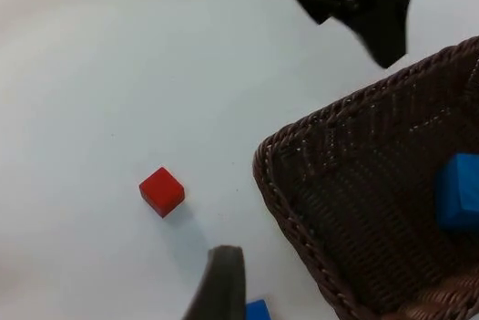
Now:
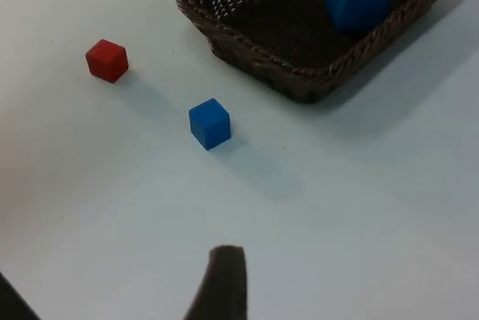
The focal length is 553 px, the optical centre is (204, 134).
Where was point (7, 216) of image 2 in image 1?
out of view
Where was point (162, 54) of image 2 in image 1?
[226, 189]
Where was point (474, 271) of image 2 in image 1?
out of view
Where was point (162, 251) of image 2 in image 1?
out of view
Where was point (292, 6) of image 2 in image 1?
[392, 166]
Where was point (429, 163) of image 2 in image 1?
out of view
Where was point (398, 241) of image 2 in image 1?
out of view
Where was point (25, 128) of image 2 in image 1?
[58, 255]
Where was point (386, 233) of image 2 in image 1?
out of view
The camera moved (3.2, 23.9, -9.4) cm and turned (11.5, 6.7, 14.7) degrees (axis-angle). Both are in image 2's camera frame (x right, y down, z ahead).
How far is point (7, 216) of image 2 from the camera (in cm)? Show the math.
In image 1: out of view, so can't triangulate
Estimated depth: about 46.3 cm
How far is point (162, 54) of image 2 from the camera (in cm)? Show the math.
In image 1: (226, 189)
Lens distortion: small
With the camera's turn undone = (226, 189) rotated by (-11.5, -6.7, -14.7) degrees = (190, 305)
Shift in y = 305 - 54 = 251 px
Pixels from centre = 305 - 134 = 171 px
Depth = (focal length * move down - pixels from centre * move ahead) / shift = (553 * 23.9 - 171 * (-9.4)) / 251 = (13216.7 - (-1607.4)) / 251 = 14824.1 / 251 = 59.1 cm
